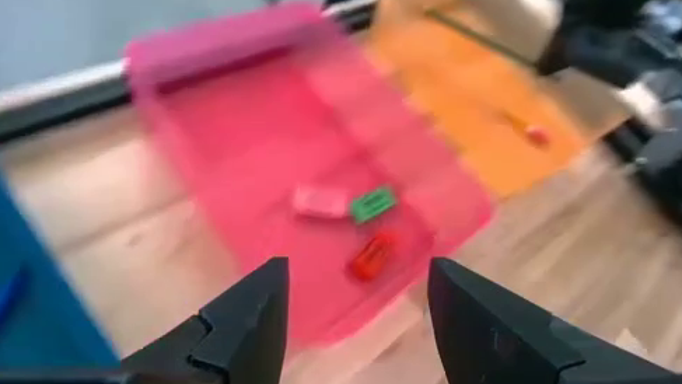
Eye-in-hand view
The image puts pixel x=230, y=3 at a depth of 1.70 m.
The estimated distance from pixel x=42, y=30 to pixel x=41, y=62 is 0.13 m.
From where the picture was taken, pixel x=41, y=62 is about 1.31 m away.
Measured from the camera, pixel x=102, y=32 is 1.44 m away.
Pixel x=230, y=3 lies at a distance from pixel x=102, y=32 of about 0.48 m.
Looking through the camera, pixel x=601, y=185 is about 0.53 m away.
